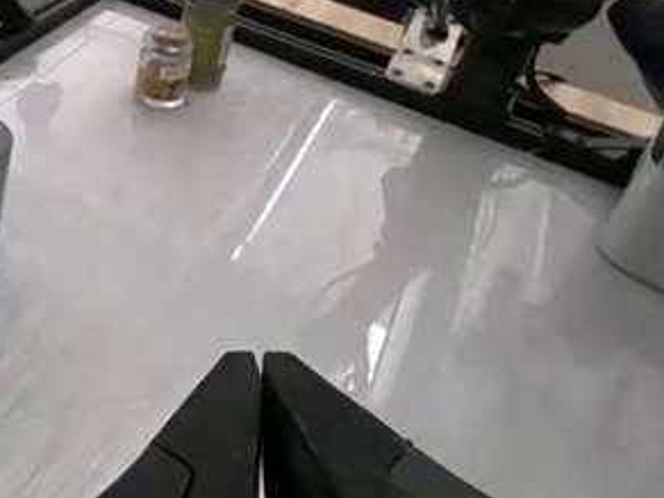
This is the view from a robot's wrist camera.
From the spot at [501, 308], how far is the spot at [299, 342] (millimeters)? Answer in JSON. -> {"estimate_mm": 152}
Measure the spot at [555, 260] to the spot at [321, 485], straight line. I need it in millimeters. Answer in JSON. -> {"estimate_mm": 524}
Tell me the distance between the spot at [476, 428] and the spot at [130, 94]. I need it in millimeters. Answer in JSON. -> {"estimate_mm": 363}
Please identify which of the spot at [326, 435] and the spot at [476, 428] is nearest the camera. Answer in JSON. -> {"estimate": "spot at [326, 435]"}
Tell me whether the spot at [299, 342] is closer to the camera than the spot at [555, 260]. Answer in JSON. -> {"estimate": true}
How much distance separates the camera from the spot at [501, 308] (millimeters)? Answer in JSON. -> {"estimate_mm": 510}
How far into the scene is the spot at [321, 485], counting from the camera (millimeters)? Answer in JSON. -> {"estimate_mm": 72}
